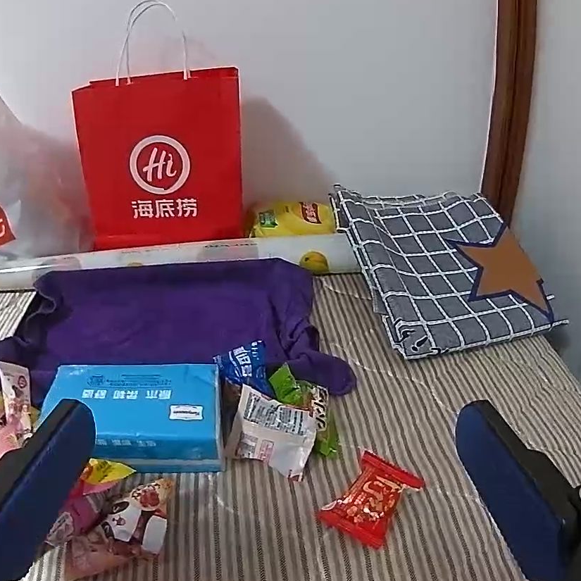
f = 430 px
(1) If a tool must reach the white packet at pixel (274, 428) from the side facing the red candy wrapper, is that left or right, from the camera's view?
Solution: right
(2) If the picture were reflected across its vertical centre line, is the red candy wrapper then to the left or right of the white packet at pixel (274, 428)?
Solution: left
